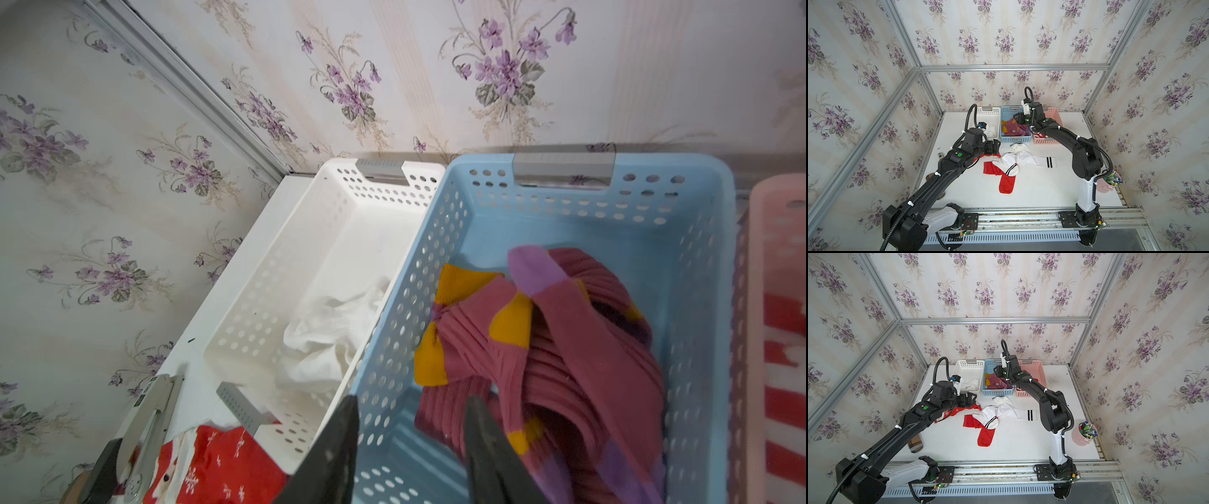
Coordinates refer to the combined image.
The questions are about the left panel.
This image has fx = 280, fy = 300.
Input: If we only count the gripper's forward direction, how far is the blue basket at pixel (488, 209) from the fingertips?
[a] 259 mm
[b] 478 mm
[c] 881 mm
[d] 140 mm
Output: [a] 259 mm
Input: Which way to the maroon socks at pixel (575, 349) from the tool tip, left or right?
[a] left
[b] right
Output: [b] right
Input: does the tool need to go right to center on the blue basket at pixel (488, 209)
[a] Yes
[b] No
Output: [a] Yes
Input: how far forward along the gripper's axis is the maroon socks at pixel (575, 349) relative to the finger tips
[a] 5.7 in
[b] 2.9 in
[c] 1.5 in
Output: [b] 2.9 in
